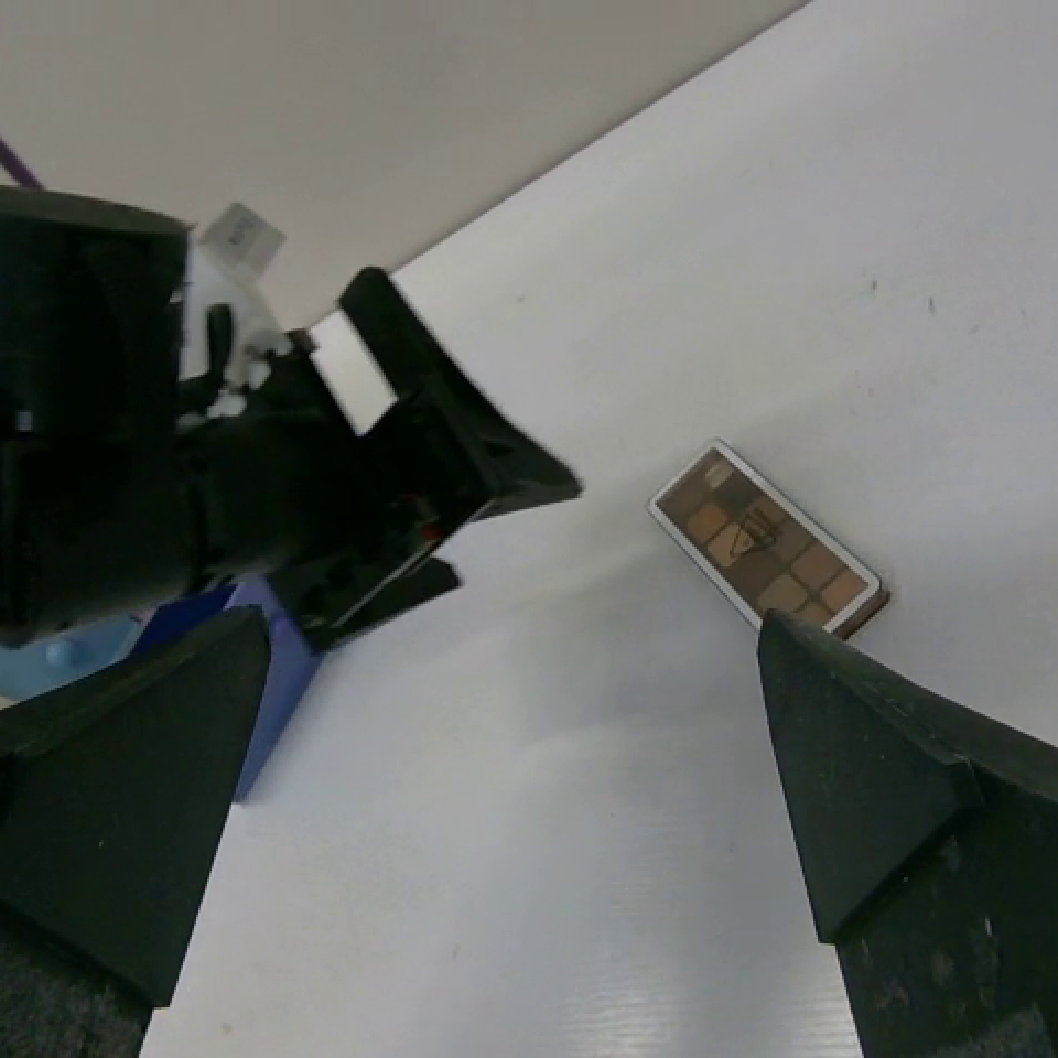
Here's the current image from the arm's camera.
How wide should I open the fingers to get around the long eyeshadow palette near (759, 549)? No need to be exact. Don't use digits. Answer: five centimetres
